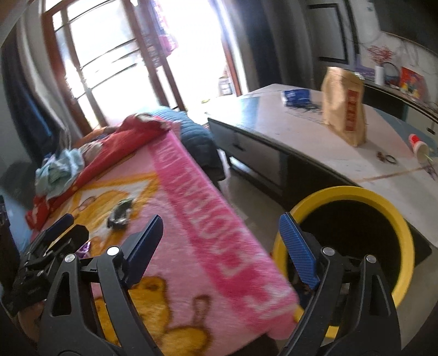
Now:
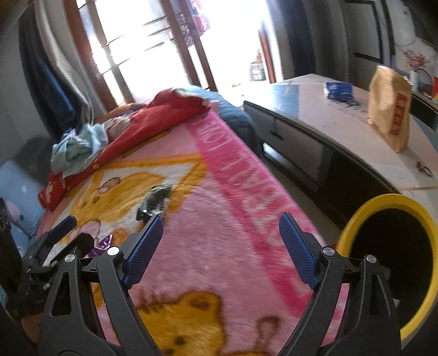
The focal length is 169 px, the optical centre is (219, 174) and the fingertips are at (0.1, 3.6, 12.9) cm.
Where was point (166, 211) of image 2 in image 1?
[129, 219]
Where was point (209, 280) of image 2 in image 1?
[157, 267]
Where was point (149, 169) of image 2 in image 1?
[117, 188]
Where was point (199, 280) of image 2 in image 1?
[151, 268]
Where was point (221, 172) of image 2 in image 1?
[170, 184]
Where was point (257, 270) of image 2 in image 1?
[191, 258]
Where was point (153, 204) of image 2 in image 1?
[119, 214]
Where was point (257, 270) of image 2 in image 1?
[191, 257]
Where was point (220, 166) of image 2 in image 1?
[170, 180]
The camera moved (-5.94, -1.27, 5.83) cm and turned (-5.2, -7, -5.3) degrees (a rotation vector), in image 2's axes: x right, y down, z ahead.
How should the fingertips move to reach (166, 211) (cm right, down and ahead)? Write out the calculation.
Match in image 1: (129, 219)
Lens distortion: too large to triangulate
Depth ≈ 24.3 cm
Right of the camera ≈ -7.9 cm
Down from the camera ≈ 5.7 cm
From the fingertips = (right, down, depth) - fingertips = (-7.9, 5.7, 24.3) - (0.1, 3.6, 12.9) = (-8.0, 2.1, 11.4) cm
Between the fingers? no
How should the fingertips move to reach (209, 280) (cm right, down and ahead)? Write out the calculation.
Match in image 1: (157, 267)
Lens distortion: large, but it mostly cancels out here
Without the rotation = (157, 267) rotated by (5.2, 7, 5.3) degrees = (175, 240)
Disparity in y = 240 - 280 = -40 px
Pixels from centre = 240 - 174 = 66 px
Depth = (focal length · move down - pixels from centre · move ahead) / disparity = (169 · (-1.27) - 66 · 5.83) / (-40) = (-214.63 - 384.78) / (-40) = -599.41 / (-40) = 15.0 cm
Right of the camera ≈ -1.0 cm
Down from the camera ≈ 10.9 cm
From the fingertips = (right, down, depth) - fingertips = (-1.0, 10.9, 15.0) - (0.1, 3.6, 12.9) = (-1.1, 7.3, 2.1) cm
Between the fingers? no
